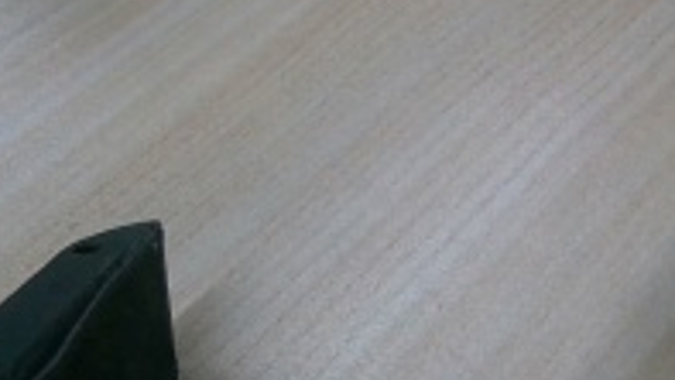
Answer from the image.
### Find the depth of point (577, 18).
~13.6 cm

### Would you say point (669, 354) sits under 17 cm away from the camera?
yes

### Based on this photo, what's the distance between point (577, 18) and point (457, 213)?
~4.8 cm

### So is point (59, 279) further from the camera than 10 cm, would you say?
no

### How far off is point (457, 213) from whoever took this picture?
~11.7 cm

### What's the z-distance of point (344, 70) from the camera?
~13.3 cm

